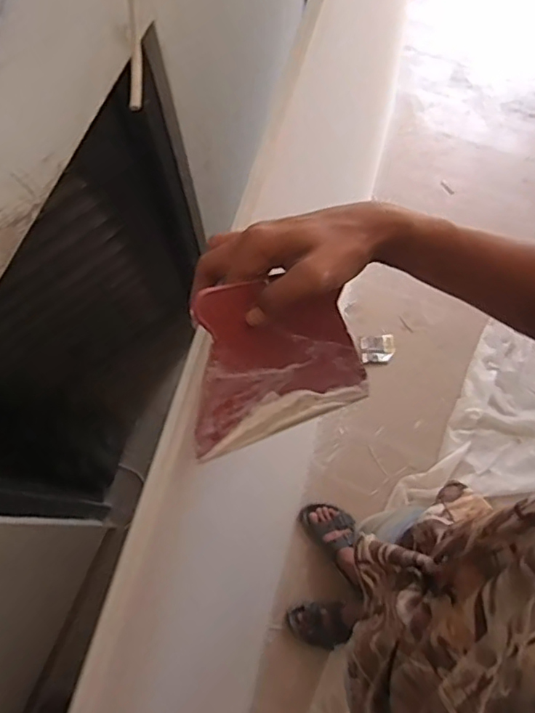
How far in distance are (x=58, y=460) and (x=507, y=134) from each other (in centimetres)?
174.3

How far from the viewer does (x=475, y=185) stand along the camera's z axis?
187.4 centimetres

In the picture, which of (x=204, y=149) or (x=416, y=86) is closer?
(x=204, y=149)

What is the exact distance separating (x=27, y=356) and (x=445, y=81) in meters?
1.66

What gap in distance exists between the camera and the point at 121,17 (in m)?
0.69

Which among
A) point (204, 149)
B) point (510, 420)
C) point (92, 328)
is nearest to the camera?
point (204, 149)

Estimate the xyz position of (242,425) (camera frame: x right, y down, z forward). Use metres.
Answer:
(-0.019, 0.051, 0.426)

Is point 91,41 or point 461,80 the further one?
point 461,80

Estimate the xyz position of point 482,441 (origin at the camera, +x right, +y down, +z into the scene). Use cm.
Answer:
(59.6, 23.7, 157.8)

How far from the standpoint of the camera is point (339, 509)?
1.52 metres

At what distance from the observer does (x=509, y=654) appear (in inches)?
12.23

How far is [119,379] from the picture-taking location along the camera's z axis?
145.9 cm

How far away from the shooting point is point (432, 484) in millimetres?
1520

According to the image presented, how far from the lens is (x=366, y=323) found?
169.6cm

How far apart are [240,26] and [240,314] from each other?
917 millimetres

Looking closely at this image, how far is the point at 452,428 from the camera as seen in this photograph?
159.4 cm

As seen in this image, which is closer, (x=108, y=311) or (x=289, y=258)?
(x=289, y=258)

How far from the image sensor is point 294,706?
1391 millimetres

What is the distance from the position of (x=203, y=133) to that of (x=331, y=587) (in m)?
1.18

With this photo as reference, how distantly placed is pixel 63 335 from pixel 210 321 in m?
1.08

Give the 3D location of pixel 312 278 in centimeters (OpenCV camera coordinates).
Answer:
(3.0, -5.2, 38.0)

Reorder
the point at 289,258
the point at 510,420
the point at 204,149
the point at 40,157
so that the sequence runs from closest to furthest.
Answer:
1. the point at 289,258
2. the point at 40,157
3. the point at 204,149
4. the point at 510,420

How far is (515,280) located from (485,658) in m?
0.27
